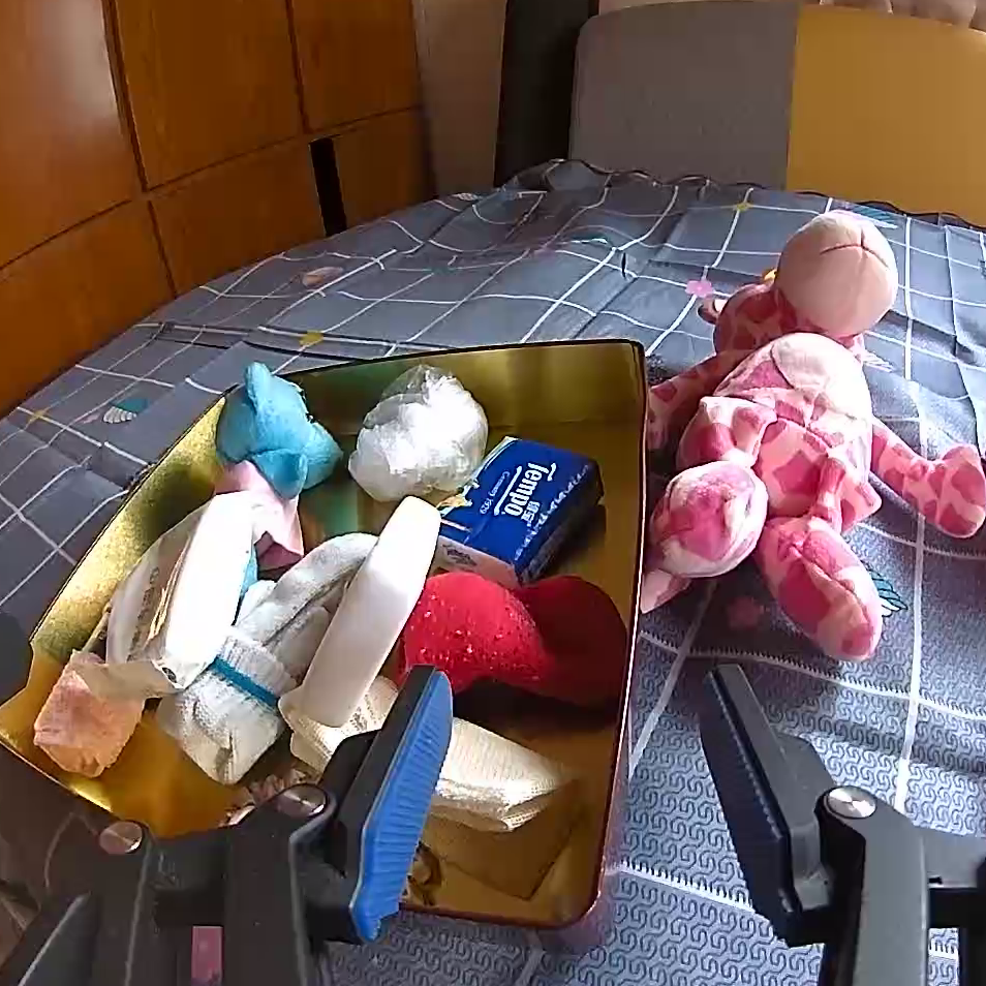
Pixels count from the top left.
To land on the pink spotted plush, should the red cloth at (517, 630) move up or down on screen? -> up
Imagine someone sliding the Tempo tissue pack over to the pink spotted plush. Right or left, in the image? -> right
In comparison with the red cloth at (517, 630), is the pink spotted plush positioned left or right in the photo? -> right
